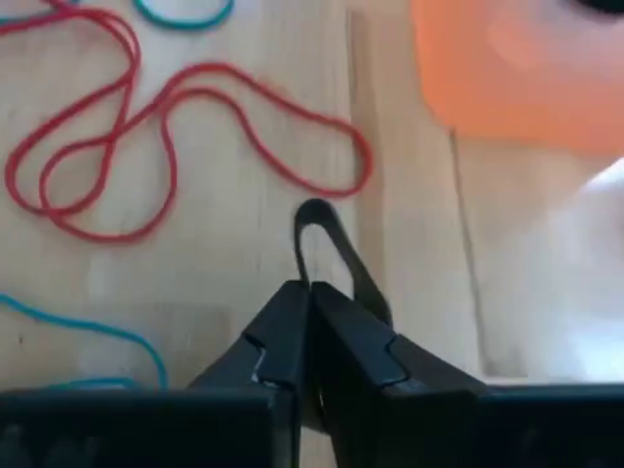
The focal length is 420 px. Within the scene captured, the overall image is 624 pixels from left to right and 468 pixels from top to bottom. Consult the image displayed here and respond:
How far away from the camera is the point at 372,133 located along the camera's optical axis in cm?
17.0

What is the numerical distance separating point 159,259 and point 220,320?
2.7 centimetres

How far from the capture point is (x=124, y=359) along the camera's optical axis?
4.63 inches

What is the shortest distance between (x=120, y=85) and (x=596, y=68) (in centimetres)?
15.4

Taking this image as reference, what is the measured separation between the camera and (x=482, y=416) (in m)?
0.040

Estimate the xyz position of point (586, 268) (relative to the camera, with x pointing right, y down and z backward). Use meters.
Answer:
(0.110, 0.014, -0.179)

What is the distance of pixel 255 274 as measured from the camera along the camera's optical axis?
0.138 m

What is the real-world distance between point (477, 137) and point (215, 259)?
123 millimetres

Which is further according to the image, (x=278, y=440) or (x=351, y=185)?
(x=351, y=185)

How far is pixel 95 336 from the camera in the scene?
117mm

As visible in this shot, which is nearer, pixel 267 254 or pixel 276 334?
pixel 276 334

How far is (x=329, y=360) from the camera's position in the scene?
0.290 ft

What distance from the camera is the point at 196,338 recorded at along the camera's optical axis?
12.6 cm

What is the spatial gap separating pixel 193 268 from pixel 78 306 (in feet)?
0.114

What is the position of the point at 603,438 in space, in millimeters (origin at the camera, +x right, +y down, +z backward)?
(25, 18, -39)

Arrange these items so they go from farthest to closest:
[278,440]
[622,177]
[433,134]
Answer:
[622,177] → [433,134] → [278,440]

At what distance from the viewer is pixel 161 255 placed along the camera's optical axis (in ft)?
0.428

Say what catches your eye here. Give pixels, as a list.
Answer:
- thin black rubber band (326,247)
- teal band (18,333)
- long tangled red band (160,142)
